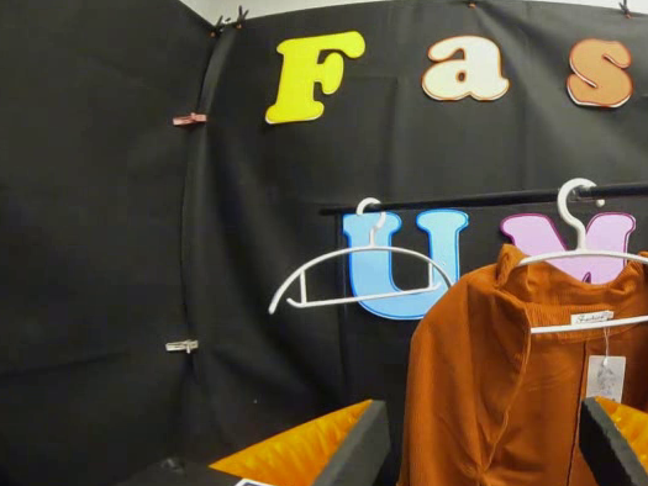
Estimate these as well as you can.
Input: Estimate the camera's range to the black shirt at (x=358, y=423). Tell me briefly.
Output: No black shirt in view, so I can't say.
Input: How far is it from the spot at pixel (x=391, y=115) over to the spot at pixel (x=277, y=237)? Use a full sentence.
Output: The actual distance between the spot at pixel (x=391, y=115) and the spot at pixel (x=277, y=237) is close to 49.1 centimetres.
